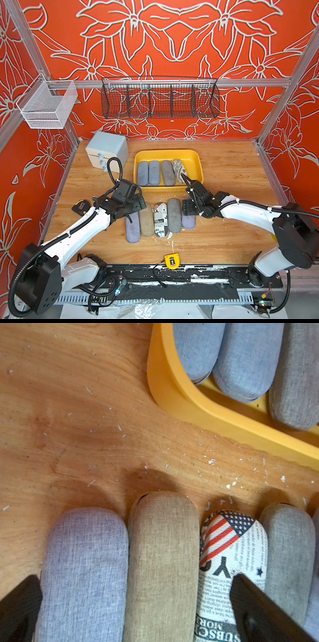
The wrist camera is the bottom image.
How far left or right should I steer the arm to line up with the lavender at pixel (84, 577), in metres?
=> I'd say 0.034 metres to the left.
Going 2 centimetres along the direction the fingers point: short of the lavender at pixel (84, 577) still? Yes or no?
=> Yes
